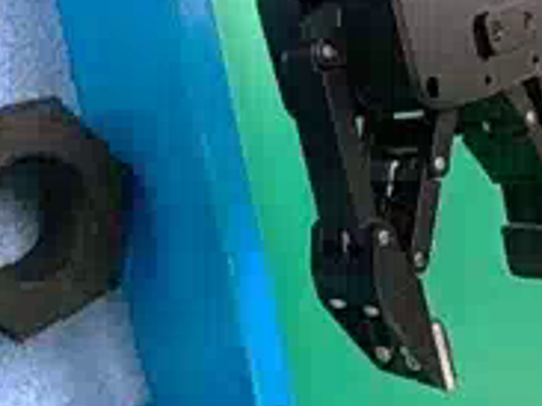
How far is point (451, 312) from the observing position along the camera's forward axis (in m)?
0.532

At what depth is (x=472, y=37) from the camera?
0.166 metres

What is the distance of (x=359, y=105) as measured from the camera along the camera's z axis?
6.70 inches

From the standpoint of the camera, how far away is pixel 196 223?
10.82 inches

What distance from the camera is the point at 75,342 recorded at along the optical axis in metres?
0.318

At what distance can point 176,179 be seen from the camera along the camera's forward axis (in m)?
0.278

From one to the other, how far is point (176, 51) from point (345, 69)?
113mm

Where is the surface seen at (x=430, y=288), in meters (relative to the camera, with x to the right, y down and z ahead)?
(0.128, 0.069, 0.516)

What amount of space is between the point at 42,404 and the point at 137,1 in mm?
193

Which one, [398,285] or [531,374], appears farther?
[531,374]

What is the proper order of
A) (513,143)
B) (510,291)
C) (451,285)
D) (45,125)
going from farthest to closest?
1. (510,291)
2. (451,285)
3. (45,125)
4. (513,143)

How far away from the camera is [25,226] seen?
0.299m

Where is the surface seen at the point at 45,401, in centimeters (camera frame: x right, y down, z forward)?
(-10.8, 9.5, 30.6)

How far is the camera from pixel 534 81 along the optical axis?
210mm

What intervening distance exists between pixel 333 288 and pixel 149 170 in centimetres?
13.7

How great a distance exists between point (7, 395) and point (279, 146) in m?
0.215

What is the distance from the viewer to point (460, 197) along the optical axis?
542 mm

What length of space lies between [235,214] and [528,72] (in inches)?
5.20

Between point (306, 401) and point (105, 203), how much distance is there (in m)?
0.221

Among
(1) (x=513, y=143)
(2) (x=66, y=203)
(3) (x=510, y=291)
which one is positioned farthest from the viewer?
(3) (x=510, y=291)

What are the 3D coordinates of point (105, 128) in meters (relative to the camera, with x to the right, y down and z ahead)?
(-0.080, -0.036, 0.308)

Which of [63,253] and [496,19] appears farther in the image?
[63,253]

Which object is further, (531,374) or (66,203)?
(531,374)
